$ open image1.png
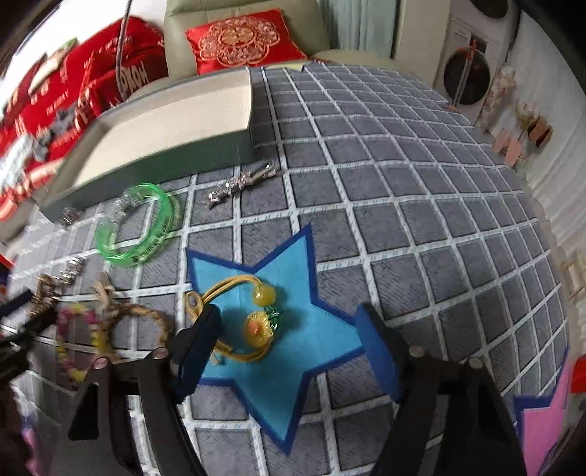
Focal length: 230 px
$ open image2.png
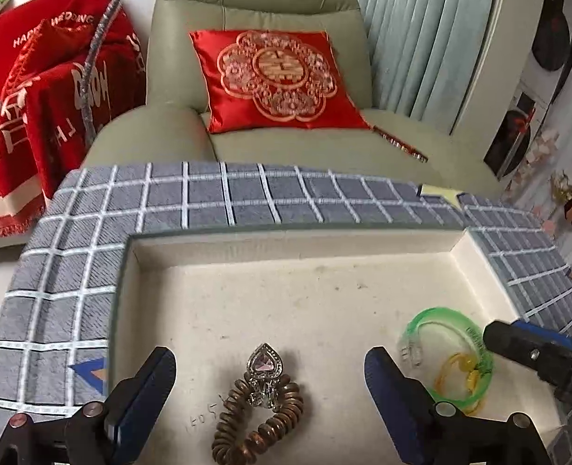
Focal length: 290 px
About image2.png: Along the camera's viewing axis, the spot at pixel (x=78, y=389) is 5 inches out.
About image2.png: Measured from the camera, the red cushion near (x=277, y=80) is 25 inches away.
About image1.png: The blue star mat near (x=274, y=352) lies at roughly 4 inches from the camera.
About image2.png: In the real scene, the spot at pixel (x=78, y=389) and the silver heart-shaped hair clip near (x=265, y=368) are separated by 4 inches, point to point.
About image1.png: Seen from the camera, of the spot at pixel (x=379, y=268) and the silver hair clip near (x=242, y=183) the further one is the silver hair clip near (x=242, y=183).
